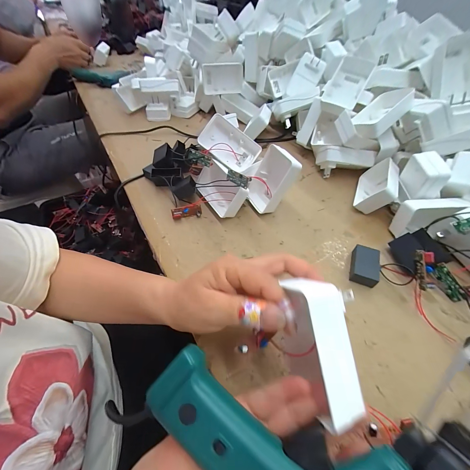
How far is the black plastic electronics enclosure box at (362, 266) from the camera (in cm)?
28.3
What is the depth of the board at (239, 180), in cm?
30.6
